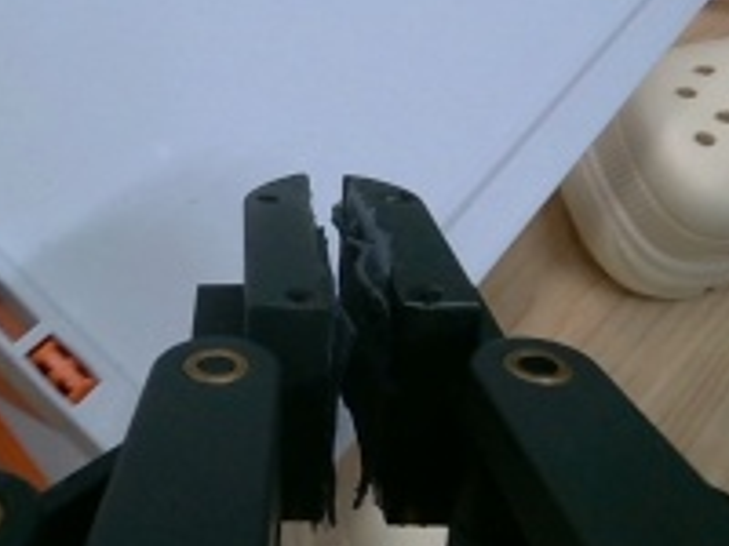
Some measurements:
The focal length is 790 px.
<question>Estimate how far from the lens pixel [140, 365] is.</question>
<answer>around 108 mm</answer>
<question>Pixel [326, 376] and pixel [595, 60]: how much farther off is the second one?</question>
<answer>around 77 mm</answer>
<question>I'd like to know which is nearer the camera: pixel [566, 89] or pixel [235, 183].</question>
<answer>pixel [235, 183]</answer>
<question>Which of pixel [519, 136] and pixel [111, 114] is at the greater distance from the camera?</question>
<answer>pixel [519, 136]</answer>
<question>Give me the direct distance from pixel [595, 60] to pixel [235, 183].</question>
<answer>around 79 mm</answer>
<question>Tell me the distance between pixel [519, 136] and pixel [140, 365].</question>
<answer>around 81 mm</answer>
